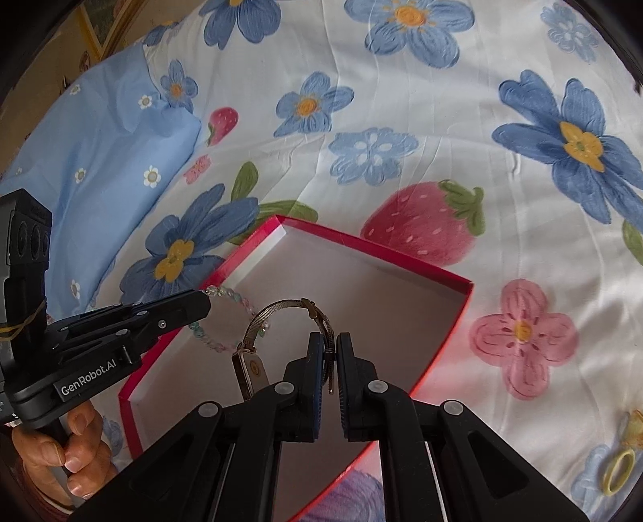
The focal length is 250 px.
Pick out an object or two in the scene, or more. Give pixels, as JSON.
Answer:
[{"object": "yellow hair ring", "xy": [619, 472]}, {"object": "gold watch", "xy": [289, 307]}, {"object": "yellow clip", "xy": [635, 428]}, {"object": "blue pillow", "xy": [101, 161]}, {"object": "bracelet", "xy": [233, 296]}]

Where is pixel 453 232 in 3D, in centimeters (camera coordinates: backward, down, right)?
(-18.3, -3.5, 10.4)

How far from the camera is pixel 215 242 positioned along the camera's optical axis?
0.293 metres

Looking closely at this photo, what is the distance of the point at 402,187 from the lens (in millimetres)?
241

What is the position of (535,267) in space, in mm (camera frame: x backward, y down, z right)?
(-137, -6, 158)

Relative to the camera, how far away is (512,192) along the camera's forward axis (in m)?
0.176

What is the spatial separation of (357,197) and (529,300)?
0.665 feet

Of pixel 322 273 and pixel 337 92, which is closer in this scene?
pixel 322 273

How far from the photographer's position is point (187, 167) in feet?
1.513

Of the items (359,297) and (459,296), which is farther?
(359,297)

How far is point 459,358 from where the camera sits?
0.440ft

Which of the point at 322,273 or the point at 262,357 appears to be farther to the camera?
the point at 322,273

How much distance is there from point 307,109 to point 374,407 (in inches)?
16.28

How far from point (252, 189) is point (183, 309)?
0.240m

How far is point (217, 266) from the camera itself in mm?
263

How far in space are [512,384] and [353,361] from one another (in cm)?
11.1

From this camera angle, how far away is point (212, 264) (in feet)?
0.882

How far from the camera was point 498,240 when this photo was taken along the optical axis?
0.530ft
